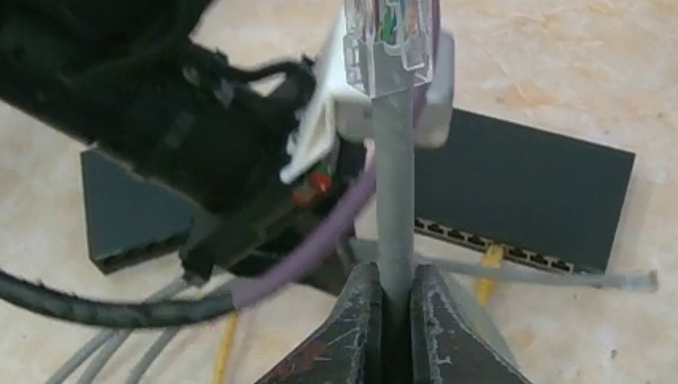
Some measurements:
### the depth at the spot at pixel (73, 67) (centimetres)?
approximately 24.9 cm

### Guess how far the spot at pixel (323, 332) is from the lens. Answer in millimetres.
approximately 105 mm

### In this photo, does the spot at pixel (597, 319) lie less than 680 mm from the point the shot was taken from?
yes

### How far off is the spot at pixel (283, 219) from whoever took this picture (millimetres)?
approximately 286 mm

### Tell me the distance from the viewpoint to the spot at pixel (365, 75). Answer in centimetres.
approximately 10.5 cm

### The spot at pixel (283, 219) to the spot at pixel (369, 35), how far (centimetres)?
approximately 18.9 cm

